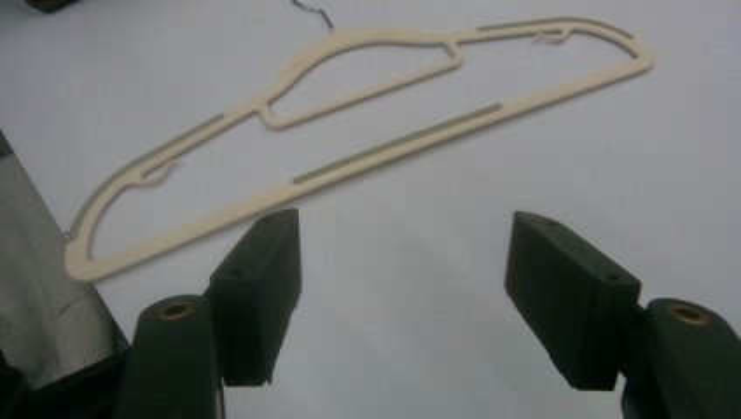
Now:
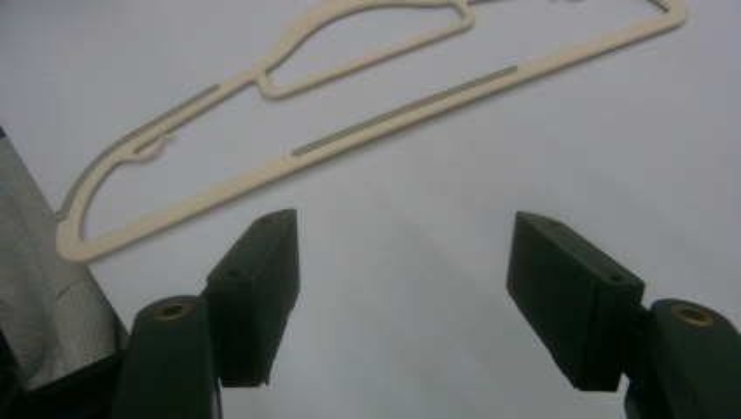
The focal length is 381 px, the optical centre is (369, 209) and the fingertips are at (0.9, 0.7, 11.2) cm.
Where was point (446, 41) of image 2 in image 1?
[437, 78]
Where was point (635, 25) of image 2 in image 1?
[607, 69]
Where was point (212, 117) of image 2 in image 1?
[216, 145]
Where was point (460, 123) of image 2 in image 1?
[450, 155]
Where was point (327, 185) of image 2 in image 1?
[325, 211]
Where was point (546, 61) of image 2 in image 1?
[528, 100]
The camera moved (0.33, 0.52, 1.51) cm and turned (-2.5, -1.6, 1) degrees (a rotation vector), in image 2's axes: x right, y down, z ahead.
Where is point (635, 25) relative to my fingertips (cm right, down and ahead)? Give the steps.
Match in image 1: (607, 69)
Lens distortion: small
Without the rotation = (607, 69) rotated by (2.5, 1.6, -1) degrees = (624, 43)
Shift in y = 43 - 25 = 18 px
Pixels from centre = 43 - 209 = -166 px
Depth = (focal length × move down - pixels from centre × move ahead) / shift = (381 × 0.52 - (-166) × 1.51) / 18 = (198.12 - (-250.66)) / 18 = 448.78 / 18 = 24.9 cm
Right of the camera ≈ 17.5 cm
Down from the camera ≈ -12.2 cm
From the fingertips = (right, down, depth) - fingertips = (17.5, -12.2, 24.9) - (0.9, 0.7, 11.2) = (16.6, -12.9, 13.7) cm
Would closing now pinch that exact spot? no
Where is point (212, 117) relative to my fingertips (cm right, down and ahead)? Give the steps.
Match in image 1: (216, 145)
Lens distortion: small
Without the rotation = (216, 145) rotated by (2.5, 1.6, -1) degrees = (226, 131)
Shift in x = 226 - 212 = 14 px
Pixels from centre = 226 - 369 = -143 px
Depth = (focal length × move right - pixels from centre × move ahead) / shift = (381 × 0.33 - (-143) × 1.51) / 14 = (125.73 - (-215.93)) / 14 = 341.66 / 14 = 24.4 cm
Right of the camera = (x - centre x) × depth / focal length = (212 - 369) × 24.4 / 381 = -10.1 cm
Down from the camera = (y - centre y) × depth / focal length = (117 - 209) × 24.4 / 381 = -5.9 cm
From the fingertips = (right, down, depth) - fingertips = (-10.1, -5.9, 24.4) - (0.9, 0.7, 11.2) = (-11.0, -6.6, 13.2) cm
Would closing now pinch that exact spot? no
